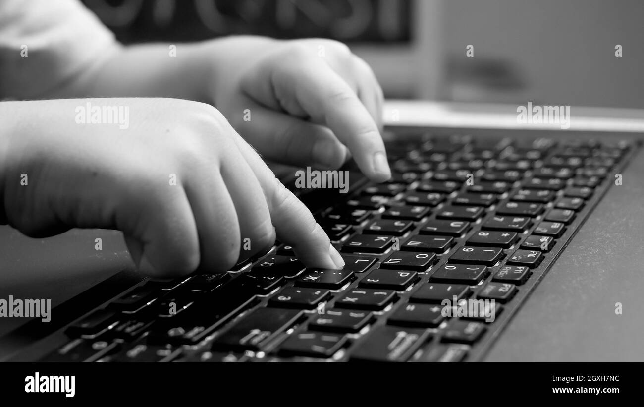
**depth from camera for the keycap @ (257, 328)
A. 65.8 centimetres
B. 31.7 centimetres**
B

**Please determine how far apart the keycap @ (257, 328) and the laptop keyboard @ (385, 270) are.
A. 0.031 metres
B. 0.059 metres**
B

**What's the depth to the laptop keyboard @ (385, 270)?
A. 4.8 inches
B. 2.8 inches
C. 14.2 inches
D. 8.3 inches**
C

